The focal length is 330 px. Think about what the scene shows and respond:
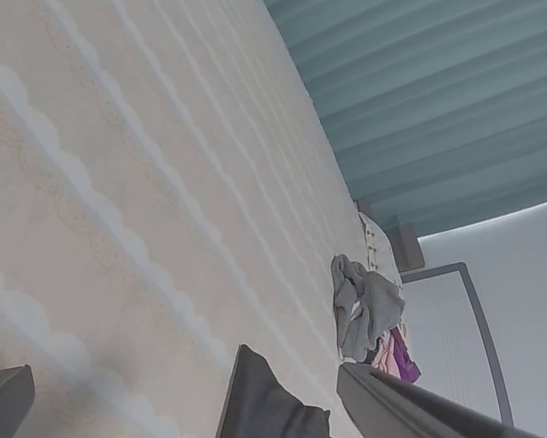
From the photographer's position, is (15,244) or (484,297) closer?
(15,244)

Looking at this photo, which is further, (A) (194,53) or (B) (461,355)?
(B) (461,355)

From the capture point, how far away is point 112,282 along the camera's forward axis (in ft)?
0.55

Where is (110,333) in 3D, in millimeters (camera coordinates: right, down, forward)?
(-84, 62, 157)

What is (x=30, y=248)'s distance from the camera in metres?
0.12

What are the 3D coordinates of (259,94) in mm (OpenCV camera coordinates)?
(-19, -212, 553)

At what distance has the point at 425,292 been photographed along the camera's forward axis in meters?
1.65

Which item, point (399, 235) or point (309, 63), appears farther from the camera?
point (399, 235)

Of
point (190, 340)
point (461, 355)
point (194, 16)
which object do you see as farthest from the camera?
point (461, 355)

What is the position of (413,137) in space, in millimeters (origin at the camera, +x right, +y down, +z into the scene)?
(725, -402, 1677)

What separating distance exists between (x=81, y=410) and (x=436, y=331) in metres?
1.62

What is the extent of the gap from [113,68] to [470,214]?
6.942 feet

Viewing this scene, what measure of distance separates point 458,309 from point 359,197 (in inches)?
31.10

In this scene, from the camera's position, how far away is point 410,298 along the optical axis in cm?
166.3

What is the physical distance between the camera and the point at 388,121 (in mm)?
1648

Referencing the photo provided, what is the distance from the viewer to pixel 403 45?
1414 millimetres

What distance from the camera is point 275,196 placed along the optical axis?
469mm

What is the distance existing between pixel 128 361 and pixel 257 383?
5.50 inches

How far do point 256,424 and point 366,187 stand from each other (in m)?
1.76

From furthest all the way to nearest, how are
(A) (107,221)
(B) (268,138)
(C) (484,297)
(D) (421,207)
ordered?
(D) (421,207), (C) (484,297), (B) (268,138), (A) (107,221)

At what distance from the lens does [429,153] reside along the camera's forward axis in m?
1.72

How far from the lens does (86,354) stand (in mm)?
139

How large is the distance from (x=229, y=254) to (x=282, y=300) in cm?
12.7
